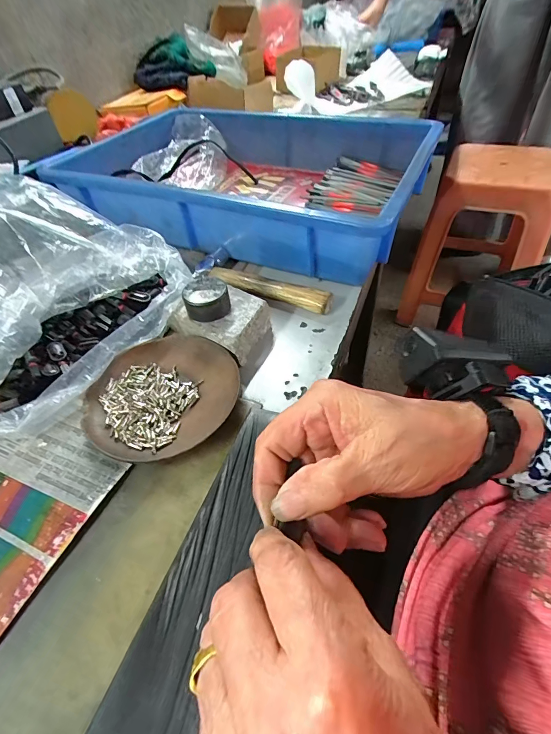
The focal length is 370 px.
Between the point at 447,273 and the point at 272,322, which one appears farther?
the point at 447,273

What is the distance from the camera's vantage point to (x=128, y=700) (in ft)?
0.536

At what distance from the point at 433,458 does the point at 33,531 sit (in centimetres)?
23.8

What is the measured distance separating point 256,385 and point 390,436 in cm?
14.3

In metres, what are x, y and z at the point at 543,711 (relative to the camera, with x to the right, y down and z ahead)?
(0.115, 0.148, 0.157)

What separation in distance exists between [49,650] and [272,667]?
0.473ft

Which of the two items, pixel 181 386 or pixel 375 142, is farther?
pixel 375 142

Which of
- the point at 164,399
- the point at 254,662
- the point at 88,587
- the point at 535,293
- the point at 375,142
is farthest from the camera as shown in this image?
the point at 375,142

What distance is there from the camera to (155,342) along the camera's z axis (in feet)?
1.028

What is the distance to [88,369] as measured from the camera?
0.933ft

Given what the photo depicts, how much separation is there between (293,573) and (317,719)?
0.038 m

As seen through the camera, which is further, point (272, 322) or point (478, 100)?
point (478, 100)

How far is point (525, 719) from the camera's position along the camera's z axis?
6.26 inches

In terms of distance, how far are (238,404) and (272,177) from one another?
0.426 metres

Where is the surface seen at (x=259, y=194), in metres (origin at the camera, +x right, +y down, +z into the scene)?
(-0.023, -0.252, 0.531)

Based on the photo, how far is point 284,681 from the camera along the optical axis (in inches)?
4.14

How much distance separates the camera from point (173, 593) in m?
0.192

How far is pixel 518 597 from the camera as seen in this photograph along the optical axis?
0.192m

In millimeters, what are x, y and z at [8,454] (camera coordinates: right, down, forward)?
(-195, 64, 267)

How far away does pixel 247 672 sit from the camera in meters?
0.112

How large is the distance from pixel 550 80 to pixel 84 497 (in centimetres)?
153.6

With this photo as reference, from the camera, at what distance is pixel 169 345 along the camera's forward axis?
31.2cm

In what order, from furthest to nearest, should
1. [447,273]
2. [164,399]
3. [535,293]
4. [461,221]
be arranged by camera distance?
[447,273] > [461,221] > [535,293] > [164,399]
